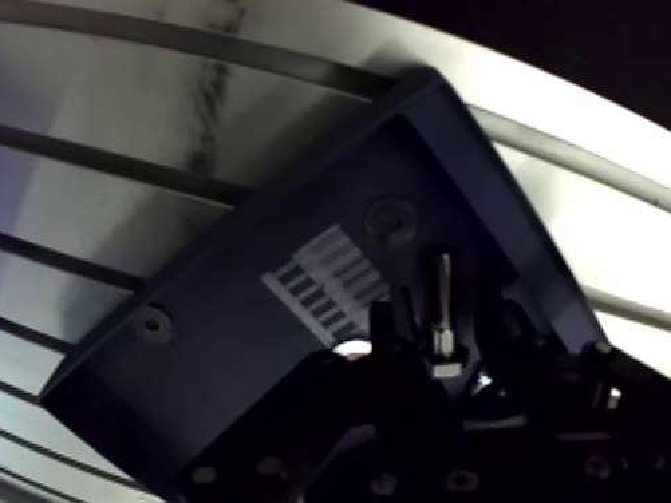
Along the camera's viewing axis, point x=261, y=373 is 21 cm out.
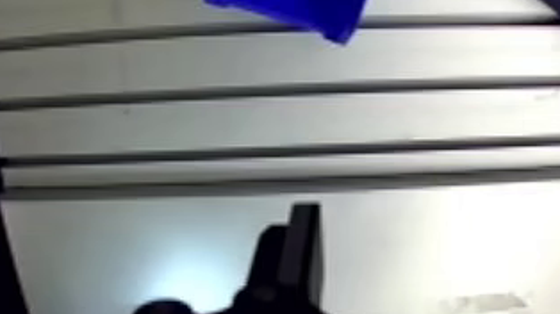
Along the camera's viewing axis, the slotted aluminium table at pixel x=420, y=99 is 52 cm out.
